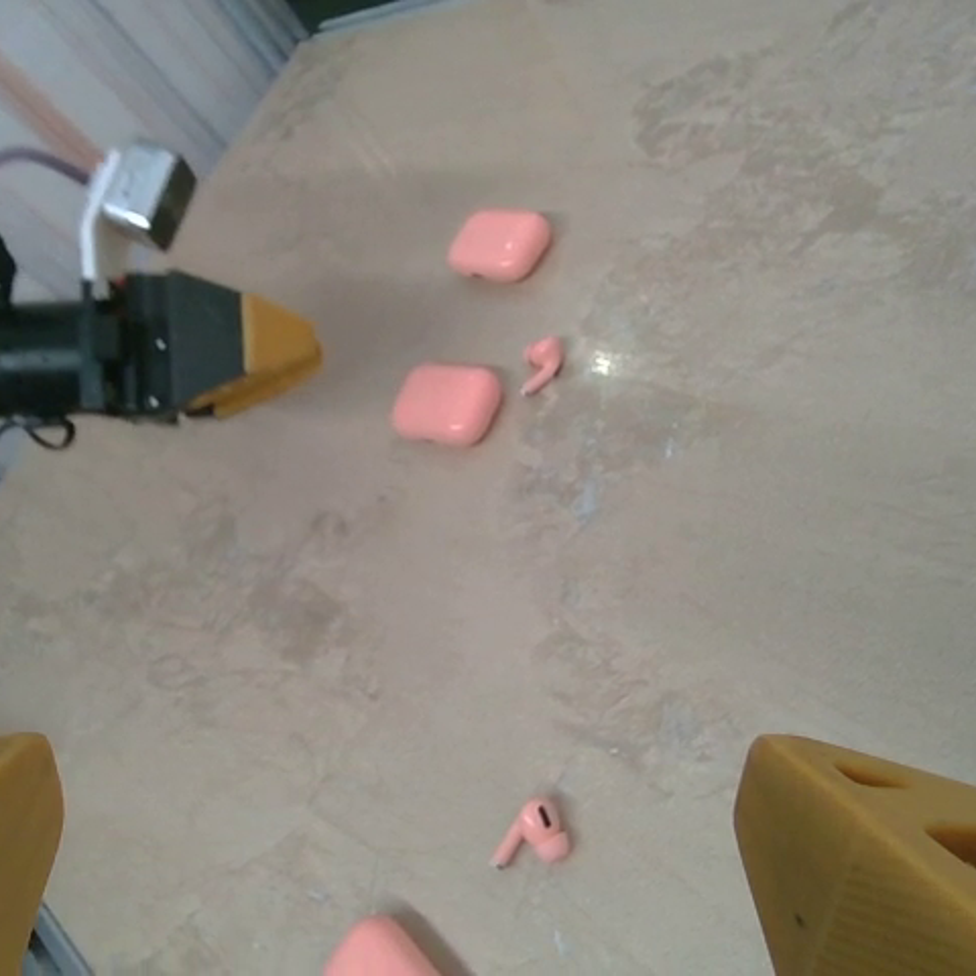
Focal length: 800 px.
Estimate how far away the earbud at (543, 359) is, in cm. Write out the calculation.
Physical size ≈ 2.6 cm
Edges: (540, 388), (546, 338)
Size in pixels = √((546 - 540)² + (388 - 338)²) = 50 px
Depth = focal length × physical size / size in pixels = 800 × 2.6 / 50 = 41.6 cm
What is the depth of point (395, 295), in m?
0.519
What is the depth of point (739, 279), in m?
0.376
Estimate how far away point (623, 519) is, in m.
0.349
